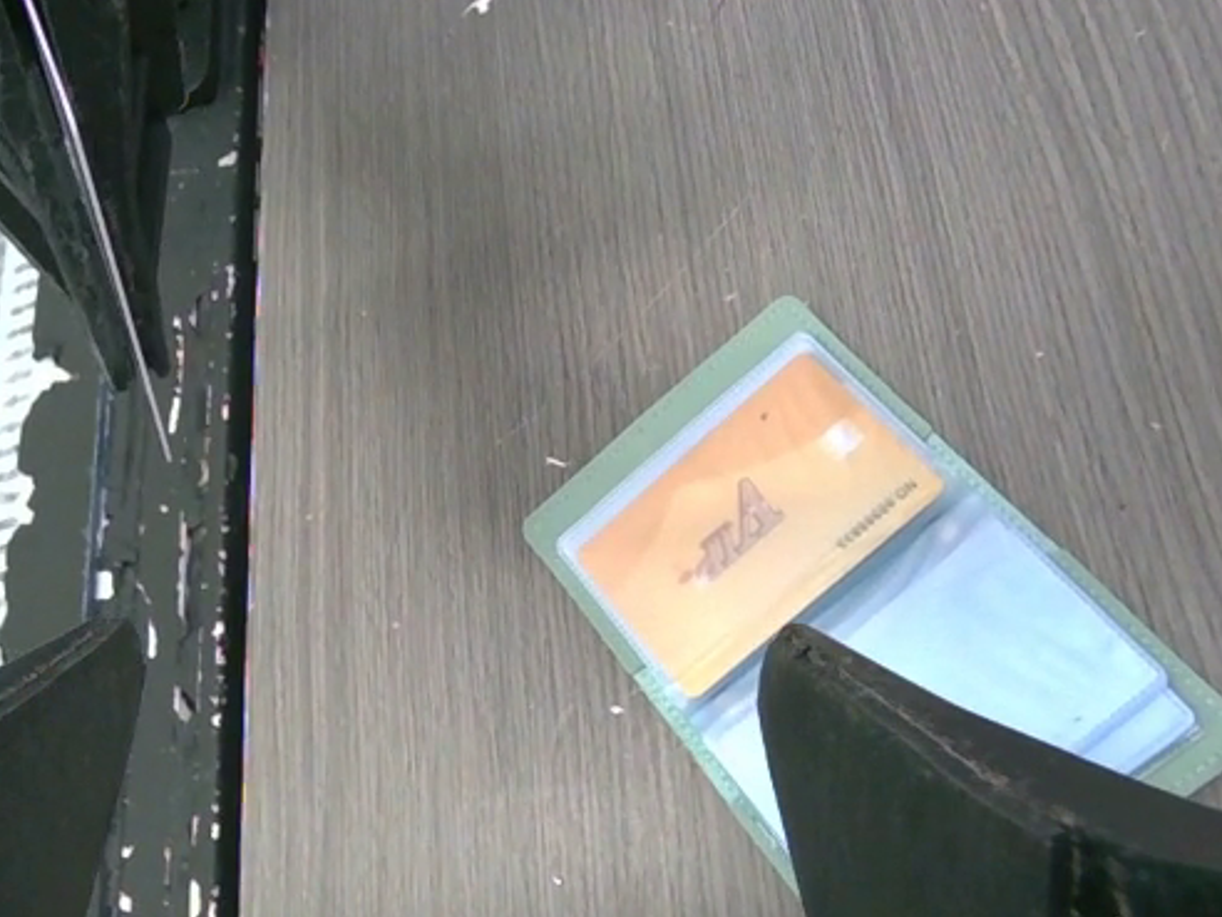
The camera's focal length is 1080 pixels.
- the gold card seen at 801,480 physical width: 5 cm.
- the gold card seen at 801,480 measured length: 9 cm.
- the gold card seen at 801,480 distance to camera: 29 cm.
